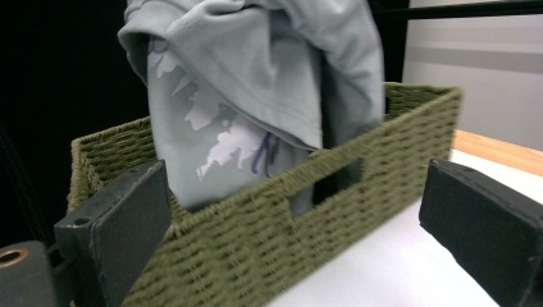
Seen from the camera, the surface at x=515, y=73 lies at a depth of 116 centimetres.
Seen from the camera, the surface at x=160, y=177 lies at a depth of 9 centimetres.
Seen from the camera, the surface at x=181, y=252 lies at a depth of 18 centimetres.
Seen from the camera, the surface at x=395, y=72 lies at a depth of 142 centimetres.
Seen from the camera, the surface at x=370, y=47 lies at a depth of 21 centimetres.
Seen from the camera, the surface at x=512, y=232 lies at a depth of 6 centimetres.
